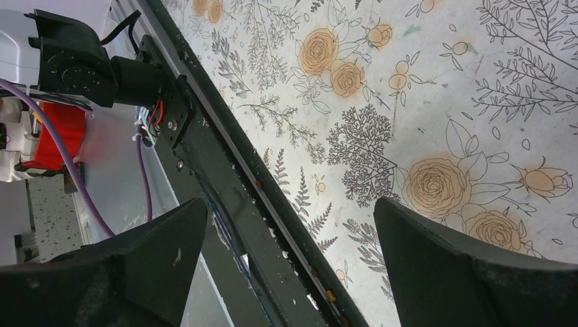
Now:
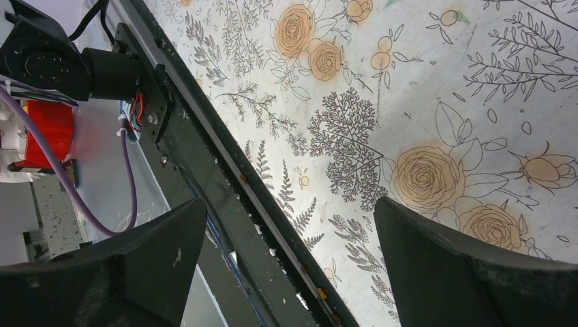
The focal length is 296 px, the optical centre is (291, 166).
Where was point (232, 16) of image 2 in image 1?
[258, 34]
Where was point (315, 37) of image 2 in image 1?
[338, 58]
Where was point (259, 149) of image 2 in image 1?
[277, 157]
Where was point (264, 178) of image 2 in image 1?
[281, 183]
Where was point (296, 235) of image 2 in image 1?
[309, 238]
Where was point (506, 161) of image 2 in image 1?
[508, 172]
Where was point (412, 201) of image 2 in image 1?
[422, 207]
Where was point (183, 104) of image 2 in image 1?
[203, 113]
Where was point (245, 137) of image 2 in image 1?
[264, 145]
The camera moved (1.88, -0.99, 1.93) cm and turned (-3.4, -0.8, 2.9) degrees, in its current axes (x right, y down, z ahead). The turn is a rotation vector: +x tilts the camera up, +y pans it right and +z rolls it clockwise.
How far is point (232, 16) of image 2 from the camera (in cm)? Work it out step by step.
Match in image 1: (258, 34)
Lens distortion: small
Corrected for the turn = (258, 34) rotated by (3.4, 0.8, -2.9) degrees = (254, 14)
Shift in x = 254 - 232 = 22 px
Pixels from centre = 254 - 291 = -37 px
Depth = (focal length × move right - pixels from centre × move ahead) / shift = (296 × 1.88 - (-37) × 1.93) / 22 = (556.48 - (-71.41)) / 22 = 627.89 / 22 = 28.5 cm
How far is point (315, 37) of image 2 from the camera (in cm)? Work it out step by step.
Match in image 1: (338, 58)
Lens distortion: small
Corrected for the turn = (338, 58) rotated by (3.4, 0.8, -2.9) degrees = (337, 35)
Shift in x = 337 - 315 = 22 px
Pixels from centre = 337 - 291 = 46 px
Depth = (focal length × move right - pixels from centre × move ahead) / shift = (296 × 1.88 - 46 × 1.93) / 22 = (556.48 - 88.78) / 22 = 467.7 / 22 = 21.3 cm
